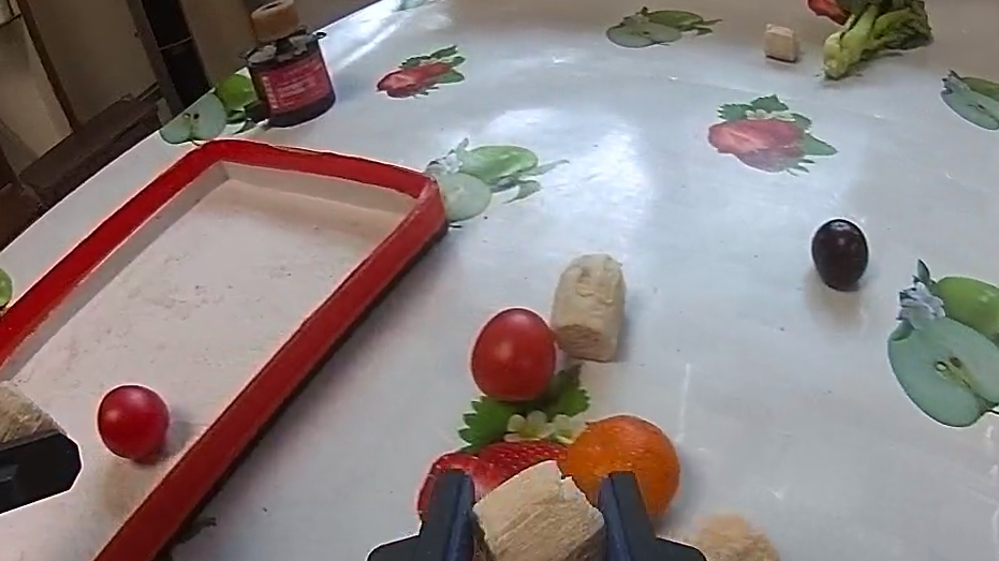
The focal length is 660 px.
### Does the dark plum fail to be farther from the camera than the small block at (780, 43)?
yes

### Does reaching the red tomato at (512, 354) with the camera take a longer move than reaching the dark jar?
no

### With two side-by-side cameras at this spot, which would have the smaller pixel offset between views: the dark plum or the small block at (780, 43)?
the small block

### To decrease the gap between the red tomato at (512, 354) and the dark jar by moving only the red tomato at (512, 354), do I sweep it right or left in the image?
left

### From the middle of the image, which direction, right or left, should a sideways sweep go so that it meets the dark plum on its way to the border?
right

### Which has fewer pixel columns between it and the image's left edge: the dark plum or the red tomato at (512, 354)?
the red tomato

